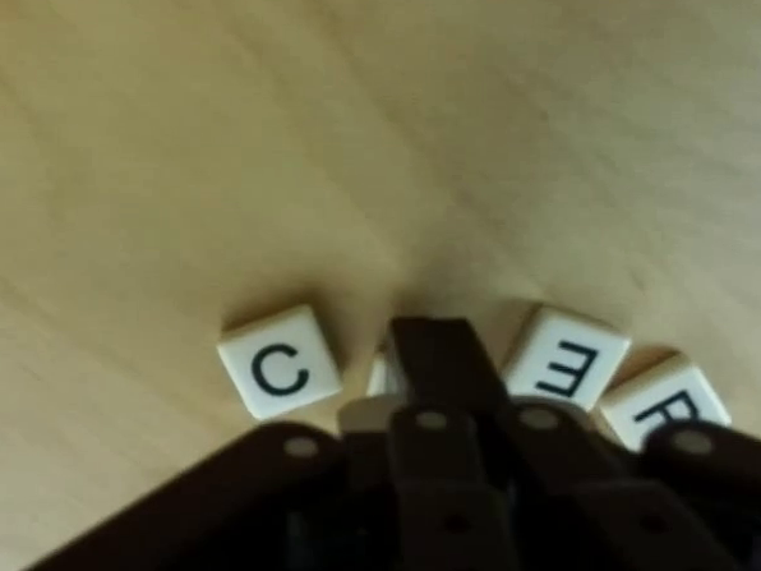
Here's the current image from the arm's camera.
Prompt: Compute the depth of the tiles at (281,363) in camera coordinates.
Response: Approximately 17.2 centimetres.

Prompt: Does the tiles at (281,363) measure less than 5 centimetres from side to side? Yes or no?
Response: Yes.

